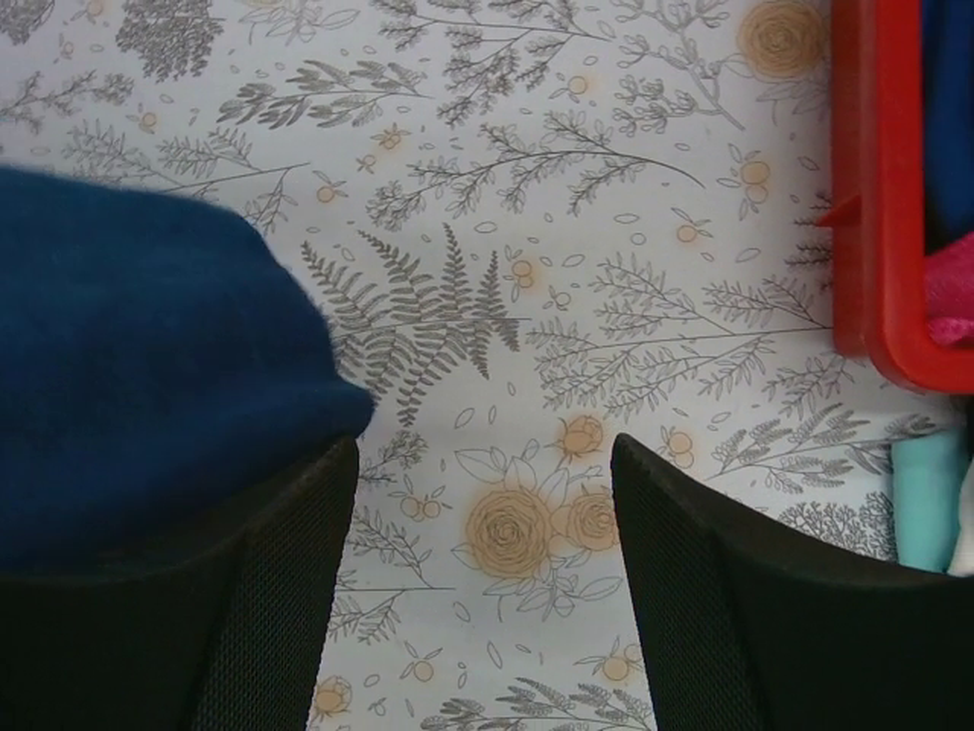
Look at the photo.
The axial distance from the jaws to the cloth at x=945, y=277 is 9.0 centimeters.
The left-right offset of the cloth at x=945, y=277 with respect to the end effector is 17.4 centimeters right.
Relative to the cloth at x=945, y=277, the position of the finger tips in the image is lower.
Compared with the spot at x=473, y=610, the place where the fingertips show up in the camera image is higher.
